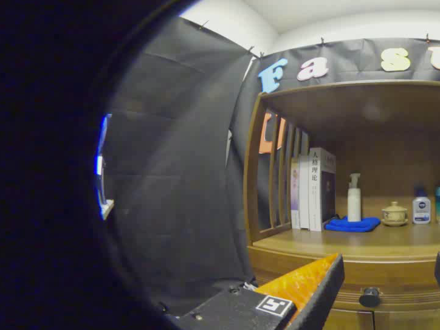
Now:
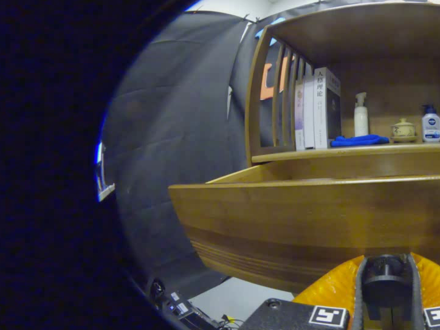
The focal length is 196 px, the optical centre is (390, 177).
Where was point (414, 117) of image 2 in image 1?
[406, 199]
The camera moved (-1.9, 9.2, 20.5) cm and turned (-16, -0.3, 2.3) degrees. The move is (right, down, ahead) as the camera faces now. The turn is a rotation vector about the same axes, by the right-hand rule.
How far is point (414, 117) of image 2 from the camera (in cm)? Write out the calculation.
Same point in image 1: (406, 199)
Lens distortion: too large to triangulate
Depth ≈ 63.6 cm
